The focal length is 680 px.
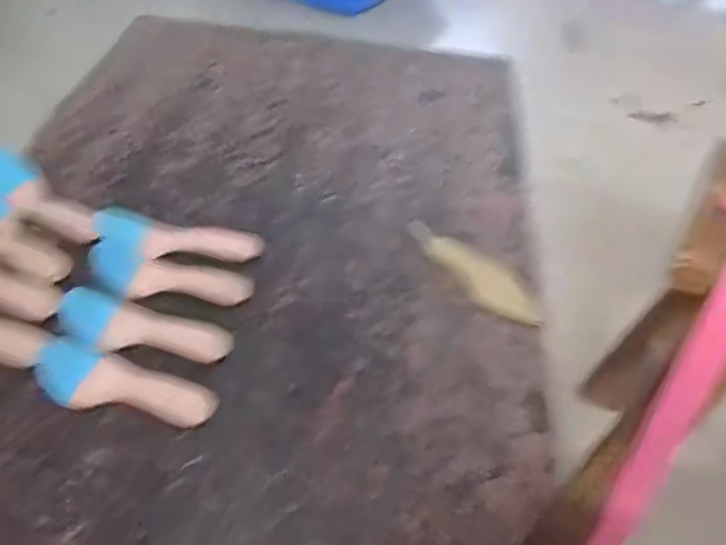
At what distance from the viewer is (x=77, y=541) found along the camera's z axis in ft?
2.419

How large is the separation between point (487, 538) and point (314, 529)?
200mm

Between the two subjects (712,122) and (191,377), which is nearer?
(191,377)

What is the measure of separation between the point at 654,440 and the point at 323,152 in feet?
2.821

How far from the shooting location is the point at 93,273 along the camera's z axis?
3.176ft

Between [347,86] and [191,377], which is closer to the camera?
[191,377]

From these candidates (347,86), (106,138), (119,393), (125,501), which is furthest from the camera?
(347,86)

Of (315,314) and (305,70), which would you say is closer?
(315,314)

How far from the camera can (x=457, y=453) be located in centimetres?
87.8

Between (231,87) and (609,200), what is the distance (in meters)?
0.775

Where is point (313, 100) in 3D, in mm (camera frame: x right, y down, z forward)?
(-105, -365, 1451)

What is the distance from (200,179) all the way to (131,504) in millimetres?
576

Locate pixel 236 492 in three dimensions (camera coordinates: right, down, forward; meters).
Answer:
(-0.149, 0.258, 0.797)

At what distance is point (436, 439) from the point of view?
88.5cm

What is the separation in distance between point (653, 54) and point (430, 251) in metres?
1.121

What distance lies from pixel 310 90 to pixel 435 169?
14.38 inches

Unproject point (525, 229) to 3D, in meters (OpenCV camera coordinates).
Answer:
(0.274, -0.073, 1.169)

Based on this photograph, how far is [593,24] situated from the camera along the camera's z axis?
1907mm

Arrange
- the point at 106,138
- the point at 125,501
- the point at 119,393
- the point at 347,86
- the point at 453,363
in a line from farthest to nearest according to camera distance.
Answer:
the point at 347,86
the point at 106,138
the point at 453,363
the point at 119,393
the point at 125,501

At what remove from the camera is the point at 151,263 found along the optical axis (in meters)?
1.006

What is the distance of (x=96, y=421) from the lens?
843mm

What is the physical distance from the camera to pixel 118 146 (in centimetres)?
121.9

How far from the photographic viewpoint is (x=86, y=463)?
0.805 metres
